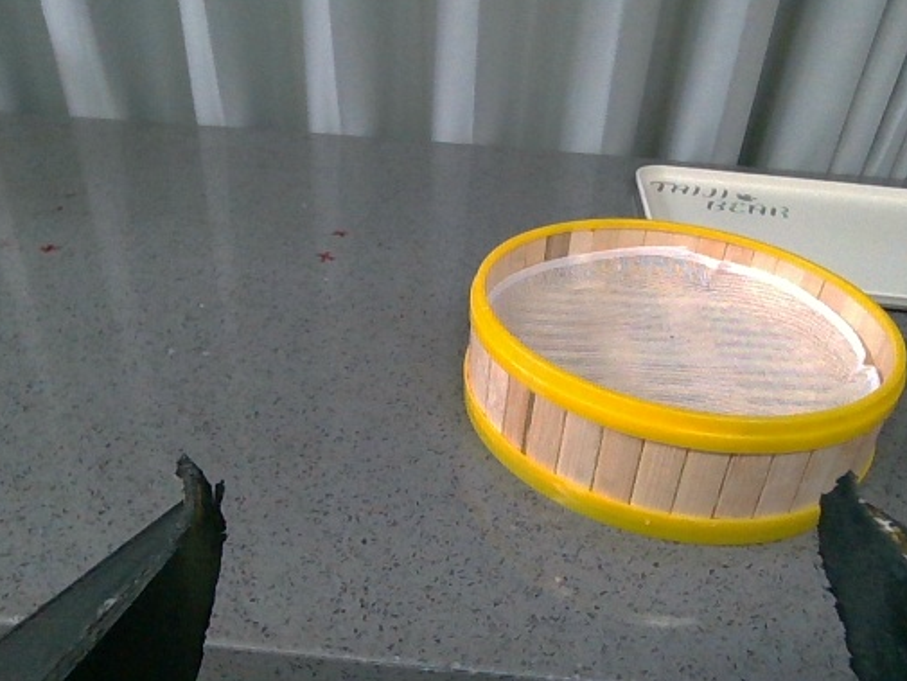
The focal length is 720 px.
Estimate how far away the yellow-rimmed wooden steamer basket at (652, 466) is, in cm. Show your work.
True size ≈ 18.9 cm
Edge pixels: (472, 330), (878, 431)
Apparent size = √((878 − 472)² + (431 − 330)²) = 418 px
Depth = focal length × true size ÷ apparent size = 720 × 18.9 ÷ 418 = 32.6 cm
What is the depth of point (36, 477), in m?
0.337
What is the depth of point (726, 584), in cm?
30.1
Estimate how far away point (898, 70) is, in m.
0.734
